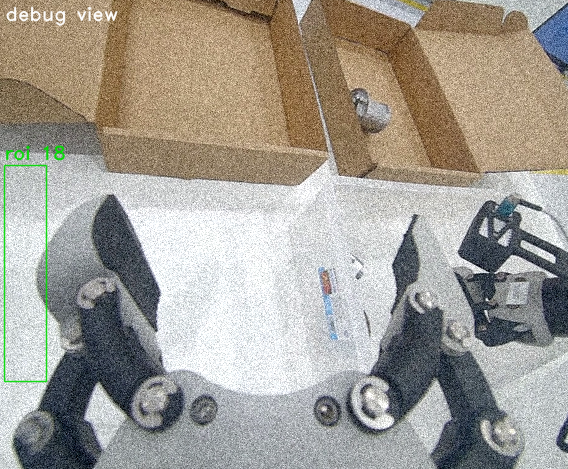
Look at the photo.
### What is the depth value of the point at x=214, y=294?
0.28m

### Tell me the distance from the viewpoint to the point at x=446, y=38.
0.52m

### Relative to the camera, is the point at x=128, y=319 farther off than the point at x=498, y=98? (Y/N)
N

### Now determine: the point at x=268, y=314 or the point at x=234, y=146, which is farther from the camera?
the point at x=268, y=314

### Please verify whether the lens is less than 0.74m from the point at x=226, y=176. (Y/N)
Y

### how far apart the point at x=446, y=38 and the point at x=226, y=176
0.51m

